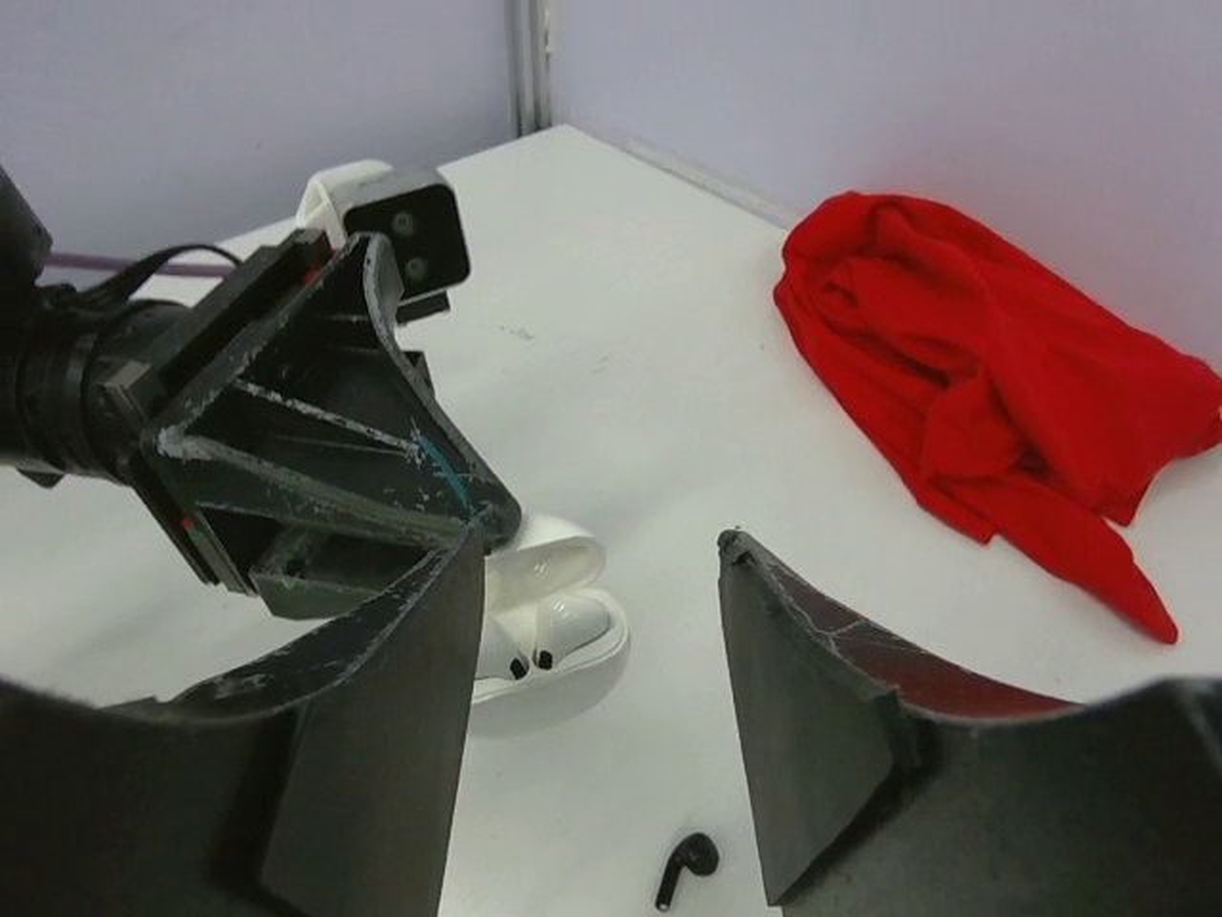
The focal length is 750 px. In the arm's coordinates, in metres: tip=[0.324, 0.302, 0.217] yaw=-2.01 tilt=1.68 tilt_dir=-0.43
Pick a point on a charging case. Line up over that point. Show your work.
Charging case: at (554, 558)
Spot straight below the gripper: (588, 873)
Error right in the image ≈ -0.010 m
Error up in the image ≈ 0.011 m
Image right, in the arm's axes = (cos(yaw), sin(yaw)) = (cos(-2.01), sin(-2.01)) = (-0.425, -0.905)
Image up, in the arm's axes = (-sin(yaw), cos(yaw)) = (0.905, -0.425)
Move = error right · image right + error up · image up = -0.010 · (-0.425, -0.905) + 0.011 · (0.905, -0.425) = (0.014, 0.004) m
New position = tip + move = (0.324, 0.302) + (0.014, 0.004) = (0.338, 0.306) m
Distance to move = √(0.014² + 0.004²) = 0.015 m
Lined up before moving (within 0.02 m)? 0.015 < 0.02, so yes
